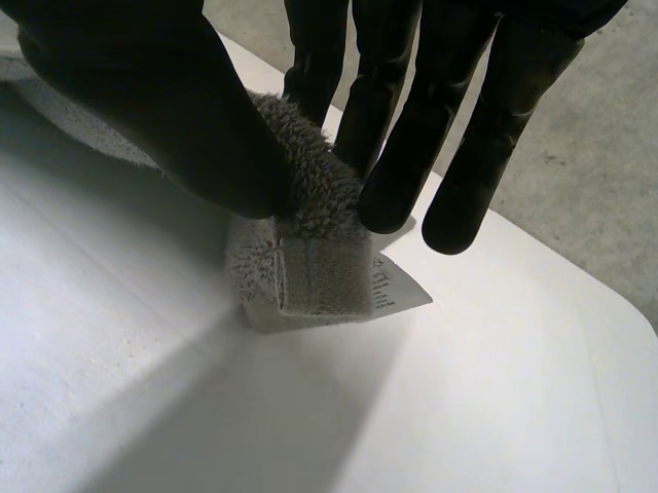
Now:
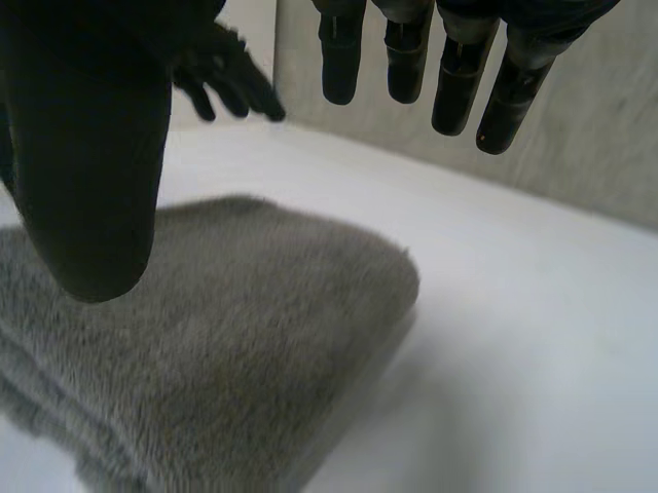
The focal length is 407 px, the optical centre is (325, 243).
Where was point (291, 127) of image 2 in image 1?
out of view
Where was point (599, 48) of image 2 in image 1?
out of view
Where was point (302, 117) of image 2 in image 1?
out of view
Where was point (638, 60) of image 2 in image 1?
out of view
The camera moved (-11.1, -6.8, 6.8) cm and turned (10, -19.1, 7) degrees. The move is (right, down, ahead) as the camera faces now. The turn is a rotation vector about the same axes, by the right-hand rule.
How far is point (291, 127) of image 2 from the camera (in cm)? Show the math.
In image 1: out of view, so can't triangulate
Estimated depth ≈ 76.2 cm
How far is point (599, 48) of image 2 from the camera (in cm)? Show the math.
In image 1: out of view, so can't triangulate
Estimated depth ≈ 52.3 cm
